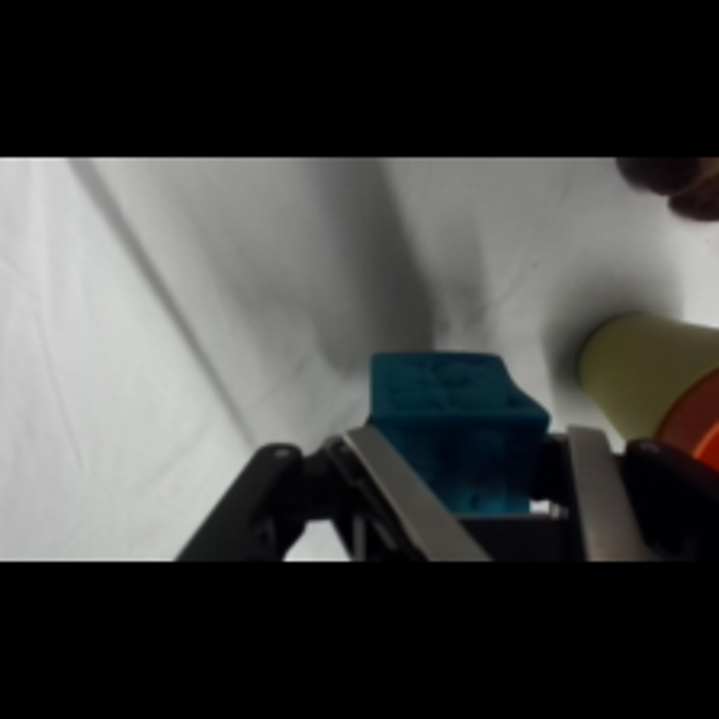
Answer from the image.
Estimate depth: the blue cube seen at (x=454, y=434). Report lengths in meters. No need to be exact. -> 0.12 meters
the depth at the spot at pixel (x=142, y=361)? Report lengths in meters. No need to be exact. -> 0.23 meters
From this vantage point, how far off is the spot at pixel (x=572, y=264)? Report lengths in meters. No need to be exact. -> 0.21 meters
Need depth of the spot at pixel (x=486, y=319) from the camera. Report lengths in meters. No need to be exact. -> 0.23 meters
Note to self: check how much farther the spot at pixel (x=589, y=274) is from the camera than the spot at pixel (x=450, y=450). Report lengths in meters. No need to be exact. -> 0.10 meters
